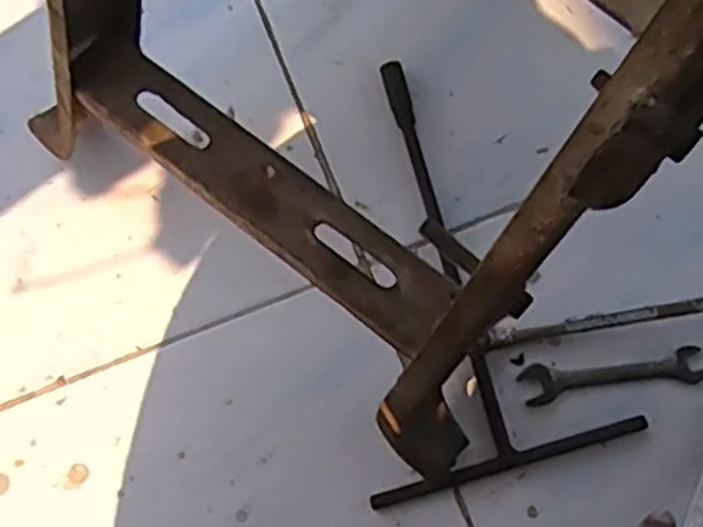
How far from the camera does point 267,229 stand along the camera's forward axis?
49.5cm

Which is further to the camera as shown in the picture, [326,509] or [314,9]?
[314,9]

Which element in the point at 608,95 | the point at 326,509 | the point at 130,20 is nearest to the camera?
the point at 608,95

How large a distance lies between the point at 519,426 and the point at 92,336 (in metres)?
0.304

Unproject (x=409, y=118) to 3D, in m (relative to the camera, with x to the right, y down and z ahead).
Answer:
(0.044, -0.108, 0.637)

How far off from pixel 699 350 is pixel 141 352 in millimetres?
393

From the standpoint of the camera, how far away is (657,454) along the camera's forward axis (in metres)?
0.578

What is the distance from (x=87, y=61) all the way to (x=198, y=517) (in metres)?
0.306

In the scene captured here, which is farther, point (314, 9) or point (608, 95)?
point (314, 9)

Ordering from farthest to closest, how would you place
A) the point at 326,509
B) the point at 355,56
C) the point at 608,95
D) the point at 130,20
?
1. the point at 355,56
2. the point at 326,509
3. the point at 130,20
4. the point at 608,95

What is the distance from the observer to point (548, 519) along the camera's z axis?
575 mm

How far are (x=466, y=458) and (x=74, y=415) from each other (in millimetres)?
271

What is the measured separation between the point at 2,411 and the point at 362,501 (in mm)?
256

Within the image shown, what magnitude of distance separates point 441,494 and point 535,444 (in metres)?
0.073

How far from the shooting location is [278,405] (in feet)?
1.966

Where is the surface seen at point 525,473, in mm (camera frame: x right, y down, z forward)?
(119, 144, 582)

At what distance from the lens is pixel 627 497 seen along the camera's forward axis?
57.3 centimetres

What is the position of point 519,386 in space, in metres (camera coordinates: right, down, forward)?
(0.118, 0.086, 0.595)

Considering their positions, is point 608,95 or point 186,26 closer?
point 608,95

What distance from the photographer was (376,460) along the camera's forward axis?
584mm

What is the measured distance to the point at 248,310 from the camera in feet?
2.014

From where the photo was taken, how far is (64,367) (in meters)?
0.606

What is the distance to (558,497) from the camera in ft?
1.895
